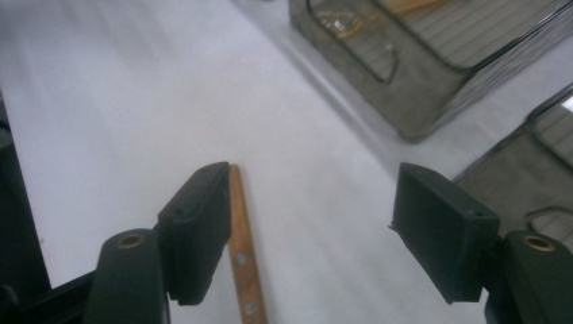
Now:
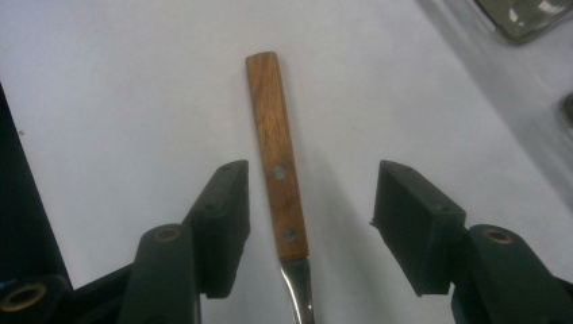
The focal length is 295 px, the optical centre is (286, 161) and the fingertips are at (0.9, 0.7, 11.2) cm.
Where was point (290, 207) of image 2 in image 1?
[250, 286]
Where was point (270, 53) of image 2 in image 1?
[233, 165]
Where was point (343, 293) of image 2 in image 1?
out of view
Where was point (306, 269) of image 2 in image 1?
out of view
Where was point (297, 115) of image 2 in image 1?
[256, 210]
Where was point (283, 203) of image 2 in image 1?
[244, 283]
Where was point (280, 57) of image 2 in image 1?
[241, 166]
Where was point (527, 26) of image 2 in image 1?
[418, 129]
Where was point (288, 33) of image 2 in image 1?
[247, 147]
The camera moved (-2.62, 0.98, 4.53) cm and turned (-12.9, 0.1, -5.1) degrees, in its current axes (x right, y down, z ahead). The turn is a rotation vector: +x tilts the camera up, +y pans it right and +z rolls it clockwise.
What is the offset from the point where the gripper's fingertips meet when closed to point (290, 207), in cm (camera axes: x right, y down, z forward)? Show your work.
Same point in image 1: (250, 286)
Lens distortion: small
With the camera's turn undone = (250, 286) rotated by (12.9, -0.1, 5.1) degrees = (244, 210)
Parallax in x = 244 − 290 = -46 px
Pixels from centre = 244 − 286 = -42 px
Depth = (focal length × move right − pixels from centre × move ahead) / parallax = (295 × (-2.62) − (-42) × 4.53) / (-46) = (-772.9 − (-190.26)) / (-46) = -582.64 / (-46) = 12.7 cm
Right of the camera = (x − centre x) × depth / focal length = (290 − 286) × 12.7 / 295 = 0.2 cm
Down from the camera = (y − centre y) × depth / focal length = (207 − 161) × 12.7 / 295 = 2.0 cm
From the fingertips = (right, down, depth) − fingertips = (0.2, 2.0, 12.7) − (0.9, 0.7, 11.2) = (-0.7, 1.3, 1.5) cm
Would closing now pinch that exact spot? maybe
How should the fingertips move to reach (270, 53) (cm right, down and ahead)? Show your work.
Same point in image 1: (233, 165)
Lens distortion: small
With the camera's turn undone = (233, 165) rotated by (12.9, -0.1, 5.1) degrees = (234, 93)
Parallax in y = 93 − 53 = 40 px
Pixels from centre = 93 − 161 = -68 px
Depth = (focal length × move down − pixels from centre × move ahead) / parallax = (295 × 0.98 − (-68) × 4.53) / 40 = (289.1 − (-308.04)) / 40 = 597.14 / 40 = 14.9 cm
Right of the camera = (x − centre x) × depth / focal length = (270 − 286) × 14.9 / 295 = -0.8 cm
Down from the camera = (y − centre y) × depth / focal length = (53 − 161) × 14.9 / 295 = -5.5 cm
From the fingertips = (right, down, depth) − fingertips = (-0.8, -5.5, 14.9) − (0.9, 0.7, 11.2) = (-1.7, -6.2, 3.7) cm
Would closing now pinch that exact spot? no
